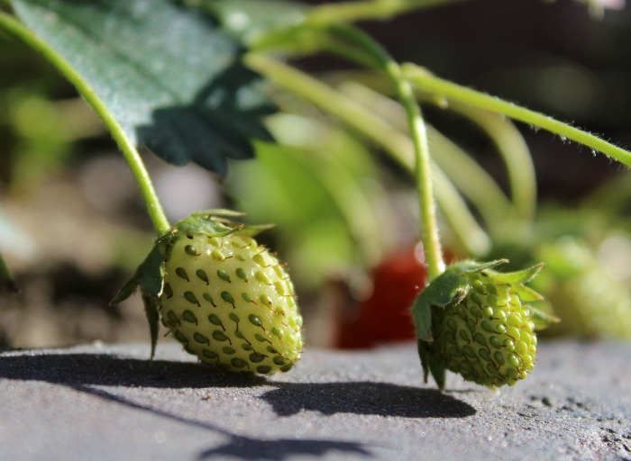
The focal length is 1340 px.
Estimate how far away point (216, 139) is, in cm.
16.2
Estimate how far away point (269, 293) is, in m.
0.13
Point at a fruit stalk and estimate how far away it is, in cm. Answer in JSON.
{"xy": [416, 140], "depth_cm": 14.9}
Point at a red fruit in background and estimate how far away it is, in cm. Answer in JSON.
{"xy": [386, 303], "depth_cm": 20.7}
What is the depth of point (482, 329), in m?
0.13
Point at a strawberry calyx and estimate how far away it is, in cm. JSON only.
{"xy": [162, 250], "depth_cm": 12.9}
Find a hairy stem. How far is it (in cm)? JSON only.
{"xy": [376, 136], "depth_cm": 20.0}
